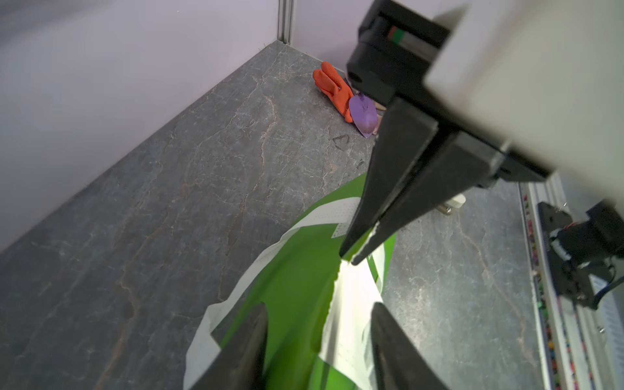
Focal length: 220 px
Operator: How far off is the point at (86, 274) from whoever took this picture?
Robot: The point at (86, 274) sits about 26.7cm away.
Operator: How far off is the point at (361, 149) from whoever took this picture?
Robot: The point at (361, 149) sits about 46.8cm away.
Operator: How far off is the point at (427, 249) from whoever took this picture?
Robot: The point at (427, 249) sits about 38.0cm away.
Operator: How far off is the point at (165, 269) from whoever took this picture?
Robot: The point at (165, 269) sits about 28.6cm away.
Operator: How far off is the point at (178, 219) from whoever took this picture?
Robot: The point at (178, 219) sits about 32.1cm away.
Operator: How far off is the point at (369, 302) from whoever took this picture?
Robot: The point at (369, 302) sits about 11.2cm away.
